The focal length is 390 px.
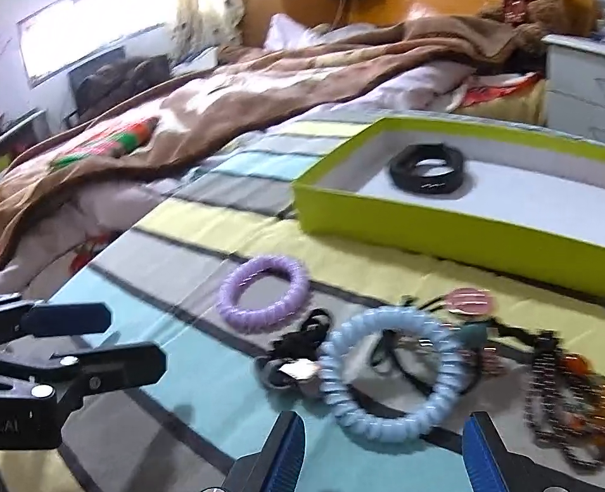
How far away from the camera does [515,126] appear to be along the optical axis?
1.229 feet

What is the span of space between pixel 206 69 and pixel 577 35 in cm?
207.7

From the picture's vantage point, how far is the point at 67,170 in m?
0.651

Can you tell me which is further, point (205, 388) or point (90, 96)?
point (90, 96)

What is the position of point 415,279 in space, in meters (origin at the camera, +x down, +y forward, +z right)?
(0.017, 0.199, 0.059)

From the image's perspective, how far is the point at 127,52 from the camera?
2.280m

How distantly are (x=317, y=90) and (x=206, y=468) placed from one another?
92.1 centimetres

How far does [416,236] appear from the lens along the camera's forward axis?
0.679 ft

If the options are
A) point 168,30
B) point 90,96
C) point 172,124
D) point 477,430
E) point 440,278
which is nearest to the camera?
point 477,430

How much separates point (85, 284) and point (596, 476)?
1.129 feet

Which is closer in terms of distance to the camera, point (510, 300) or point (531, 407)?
point (531, 407)

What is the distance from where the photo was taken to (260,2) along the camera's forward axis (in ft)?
6.960

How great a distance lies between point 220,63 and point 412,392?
8.232ft

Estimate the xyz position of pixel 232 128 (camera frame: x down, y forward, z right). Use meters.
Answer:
(-0.217, 0.690, -0.132)

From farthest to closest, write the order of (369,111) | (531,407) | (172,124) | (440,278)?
(172,124) → (369,111) → (440,278) → (531,407)

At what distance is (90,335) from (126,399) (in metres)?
0.073

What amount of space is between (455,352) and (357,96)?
0.736m

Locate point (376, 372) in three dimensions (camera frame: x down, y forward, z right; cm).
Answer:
(5.3, 15.6, 3.1)

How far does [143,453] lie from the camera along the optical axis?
146mm

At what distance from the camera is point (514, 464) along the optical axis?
2.77 inches

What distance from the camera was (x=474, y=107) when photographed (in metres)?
0.865

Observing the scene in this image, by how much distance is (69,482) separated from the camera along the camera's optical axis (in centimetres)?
13.8

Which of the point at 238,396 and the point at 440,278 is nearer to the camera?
the point at 238,396
